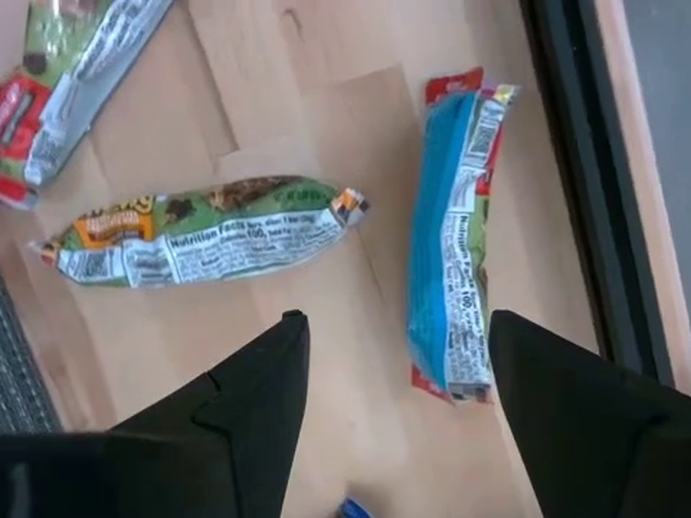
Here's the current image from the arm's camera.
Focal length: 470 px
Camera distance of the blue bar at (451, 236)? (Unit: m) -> 0.177
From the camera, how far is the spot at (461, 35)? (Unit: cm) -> 18.9
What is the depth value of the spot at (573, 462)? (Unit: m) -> 0.073
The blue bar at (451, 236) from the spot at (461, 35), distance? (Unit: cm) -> 8.4
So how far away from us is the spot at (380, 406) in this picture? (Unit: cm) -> 21.0
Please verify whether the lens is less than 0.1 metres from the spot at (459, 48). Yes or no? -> no
